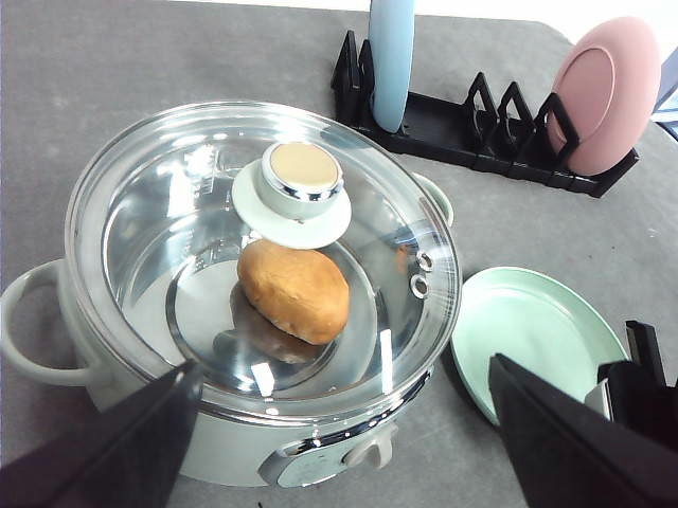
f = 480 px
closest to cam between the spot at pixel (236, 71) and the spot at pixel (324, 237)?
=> spot at pixel (324, 237)
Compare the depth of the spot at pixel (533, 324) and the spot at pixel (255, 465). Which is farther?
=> spot at pixel (533, 324)
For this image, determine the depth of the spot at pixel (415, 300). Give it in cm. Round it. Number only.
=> 32
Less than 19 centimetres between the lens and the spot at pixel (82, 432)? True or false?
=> True
